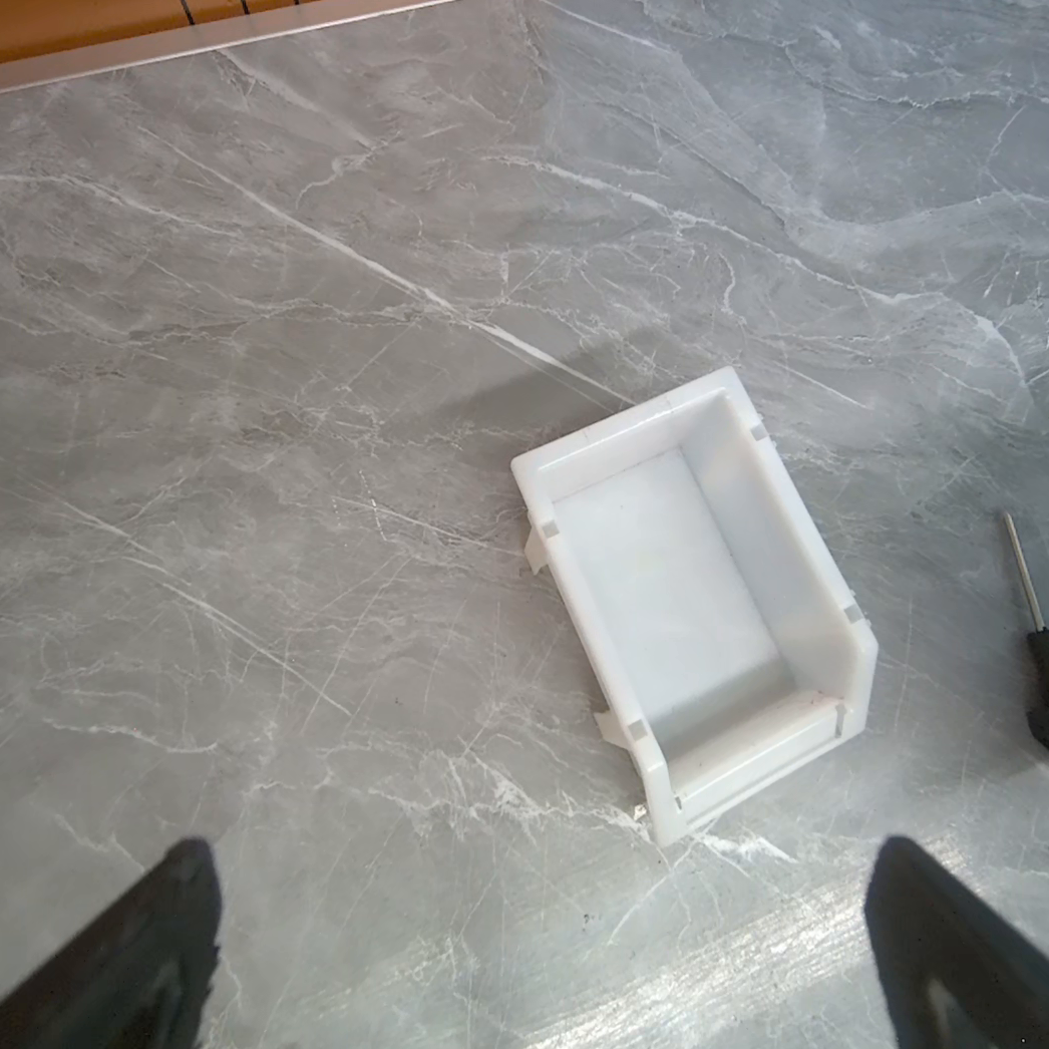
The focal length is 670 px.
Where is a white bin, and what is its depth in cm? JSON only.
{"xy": [723, 628], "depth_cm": 37.2}
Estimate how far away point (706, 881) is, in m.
0.343
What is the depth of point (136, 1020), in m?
0.075
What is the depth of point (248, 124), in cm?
43.0
